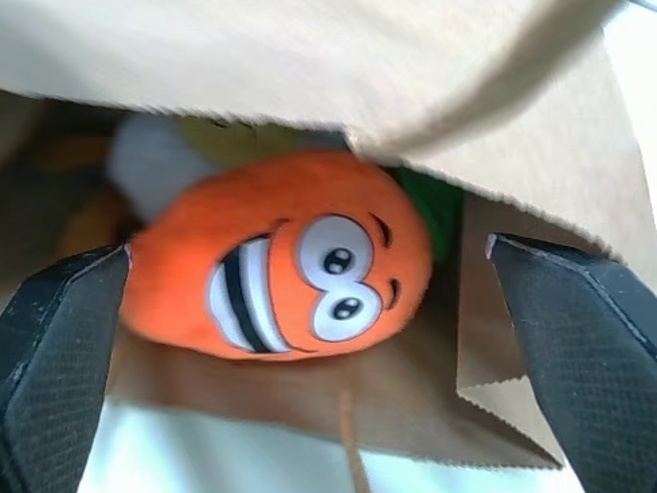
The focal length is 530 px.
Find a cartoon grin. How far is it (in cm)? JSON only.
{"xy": [238, 292], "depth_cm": 12.7}
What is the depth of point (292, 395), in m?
0.15
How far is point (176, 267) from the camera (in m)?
0.13
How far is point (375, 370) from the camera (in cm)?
15.6
